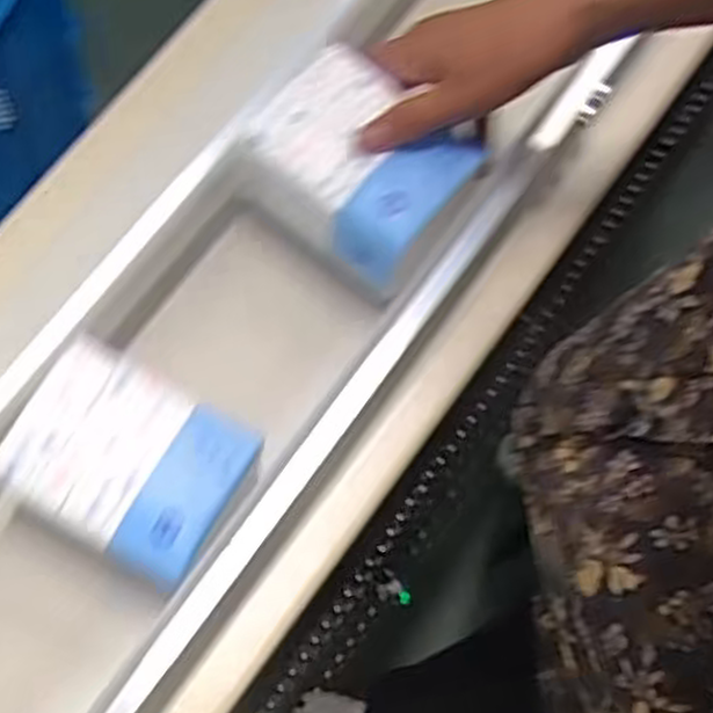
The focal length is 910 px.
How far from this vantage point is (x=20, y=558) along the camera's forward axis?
48.6 cm

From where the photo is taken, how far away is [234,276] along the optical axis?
580 millimetres

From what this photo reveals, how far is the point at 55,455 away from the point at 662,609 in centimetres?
29.8

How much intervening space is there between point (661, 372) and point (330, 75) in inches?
11.72

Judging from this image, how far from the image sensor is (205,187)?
1.789 ft

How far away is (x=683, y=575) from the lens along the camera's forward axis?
303 millimetres

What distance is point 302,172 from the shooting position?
546mm

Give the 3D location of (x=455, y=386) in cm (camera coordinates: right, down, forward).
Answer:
(5.9, 2.0, 57.9)

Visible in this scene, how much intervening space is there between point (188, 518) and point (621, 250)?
1.400 feet

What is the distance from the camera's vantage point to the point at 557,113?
60.5cm

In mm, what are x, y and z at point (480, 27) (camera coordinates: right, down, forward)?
(65, -177, 544)

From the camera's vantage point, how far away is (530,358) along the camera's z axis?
67.9 centimetres

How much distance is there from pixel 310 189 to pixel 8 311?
0.665 feet

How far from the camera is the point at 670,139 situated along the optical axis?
2.523 ft

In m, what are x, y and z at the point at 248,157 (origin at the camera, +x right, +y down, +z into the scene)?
(-0.065, -0.115, 0.556)

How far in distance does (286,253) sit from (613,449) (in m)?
0.278

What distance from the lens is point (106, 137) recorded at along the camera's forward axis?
0.629 meters

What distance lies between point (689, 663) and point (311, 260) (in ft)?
1.238
